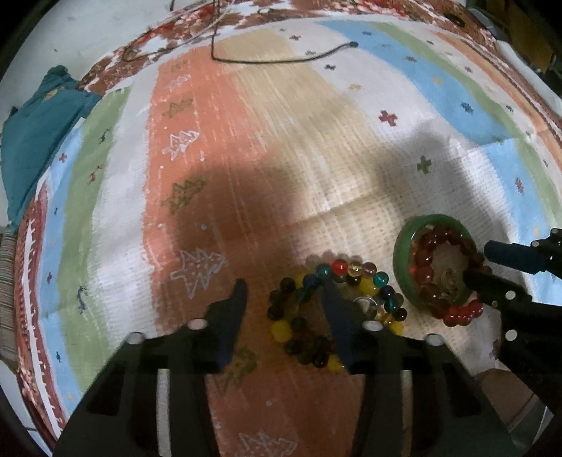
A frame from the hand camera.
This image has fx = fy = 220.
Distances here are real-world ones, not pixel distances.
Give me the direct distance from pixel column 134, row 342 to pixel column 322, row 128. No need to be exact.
about 0.19 m
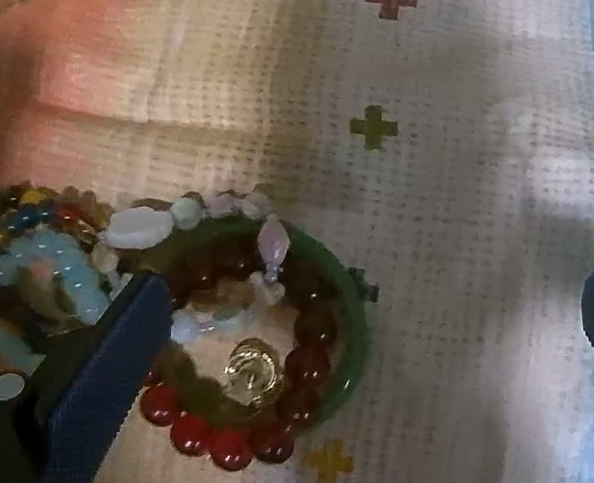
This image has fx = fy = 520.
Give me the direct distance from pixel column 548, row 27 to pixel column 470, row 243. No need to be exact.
about 0.09 m
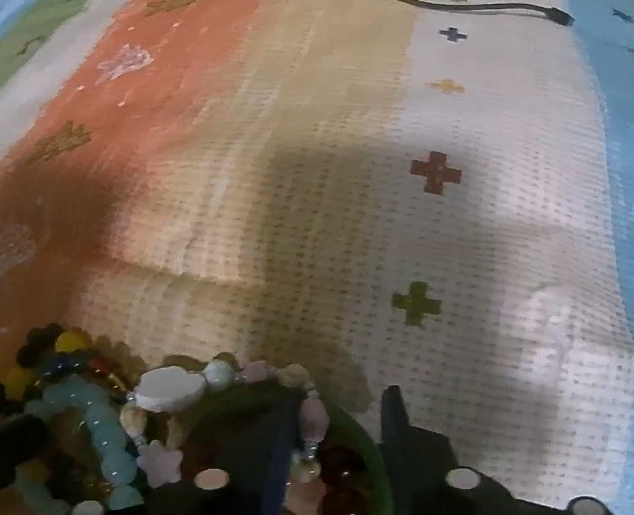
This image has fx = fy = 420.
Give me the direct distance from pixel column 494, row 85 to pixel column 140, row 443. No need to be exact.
about 0.21 m
